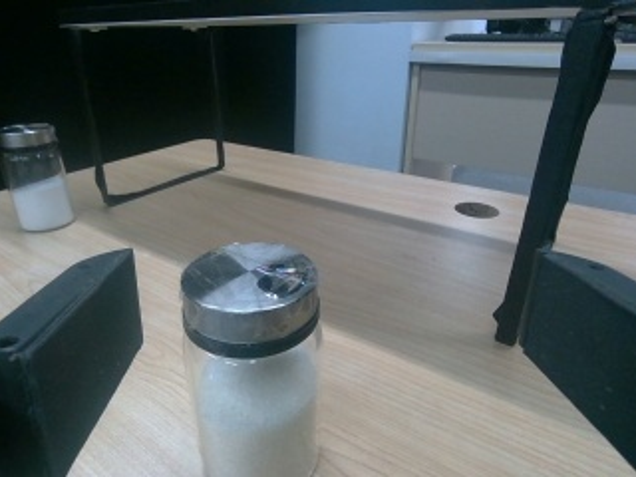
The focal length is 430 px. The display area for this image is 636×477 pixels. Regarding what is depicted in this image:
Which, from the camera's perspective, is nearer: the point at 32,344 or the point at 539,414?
the point at 32,344

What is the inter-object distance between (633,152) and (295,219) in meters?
1.418

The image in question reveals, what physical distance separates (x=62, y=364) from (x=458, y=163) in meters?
1.933

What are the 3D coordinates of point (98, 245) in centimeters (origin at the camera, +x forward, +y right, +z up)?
(51.5, -27.0, -0.9)

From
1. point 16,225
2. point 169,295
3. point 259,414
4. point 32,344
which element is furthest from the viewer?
point 16,225

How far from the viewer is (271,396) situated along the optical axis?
0.198 m

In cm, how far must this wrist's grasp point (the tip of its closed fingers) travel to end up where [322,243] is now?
42.5

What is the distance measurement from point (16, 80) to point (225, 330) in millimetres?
967

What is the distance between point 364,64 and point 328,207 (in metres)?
1.493

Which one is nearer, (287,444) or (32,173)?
(287,444)

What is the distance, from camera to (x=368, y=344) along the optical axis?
1.196 ft

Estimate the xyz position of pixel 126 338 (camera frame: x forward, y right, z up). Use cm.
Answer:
(8.8, -4.0, -2.1)

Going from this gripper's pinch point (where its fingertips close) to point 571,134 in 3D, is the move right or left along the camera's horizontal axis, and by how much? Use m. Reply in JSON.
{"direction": "right", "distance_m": 0.168}

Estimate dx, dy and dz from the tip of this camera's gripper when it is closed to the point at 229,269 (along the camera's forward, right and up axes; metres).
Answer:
(0.094, -0.045, -0.008)

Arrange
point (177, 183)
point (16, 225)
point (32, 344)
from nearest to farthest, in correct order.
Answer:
point (32, 344)
point (16, 225)
point (177, 183)

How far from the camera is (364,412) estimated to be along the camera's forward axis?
298 mm

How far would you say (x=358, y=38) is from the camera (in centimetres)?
191.9

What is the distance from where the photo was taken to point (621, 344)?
0.252 ft

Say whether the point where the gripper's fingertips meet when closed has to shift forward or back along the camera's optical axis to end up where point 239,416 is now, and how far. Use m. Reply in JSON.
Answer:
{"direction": "forward", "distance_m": 0.086}

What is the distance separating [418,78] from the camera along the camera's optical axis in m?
1.851

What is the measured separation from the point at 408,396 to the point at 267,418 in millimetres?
146

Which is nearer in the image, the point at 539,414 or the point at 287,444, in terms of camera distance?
the point at 287,444

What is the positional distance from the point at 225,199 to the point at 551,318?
2.011 feet

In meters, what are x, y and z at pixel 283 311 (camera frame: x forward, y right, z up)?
(0.185, -0.015, -0.031)

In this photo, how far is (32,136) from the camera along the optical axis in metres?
0.520

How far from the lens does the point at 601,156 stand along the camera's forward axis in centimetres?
154.8

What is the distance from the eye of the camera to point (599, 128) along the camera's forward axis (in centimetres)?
152.5
